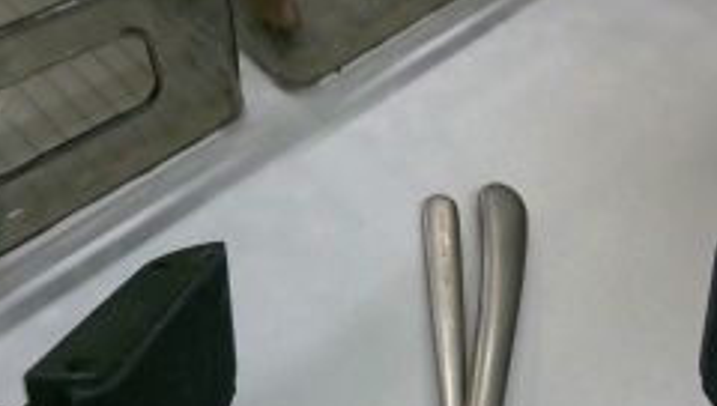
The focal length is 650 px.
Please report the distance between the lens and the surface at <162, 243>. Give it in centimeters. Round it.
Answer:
23 cm.
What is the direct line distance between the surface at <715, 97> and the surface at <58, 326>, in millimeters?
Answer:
275 mm
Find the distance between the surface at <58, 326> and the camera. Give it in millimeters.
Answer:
Close to 207 mm.
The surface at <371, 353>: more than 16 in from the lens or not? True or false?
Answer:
False
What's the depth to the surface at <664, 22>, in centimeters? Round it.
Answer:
About 30 cm from the camera.
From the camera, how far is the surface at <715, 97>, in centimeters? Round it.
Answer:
It's roughly 28 cm from the lens.
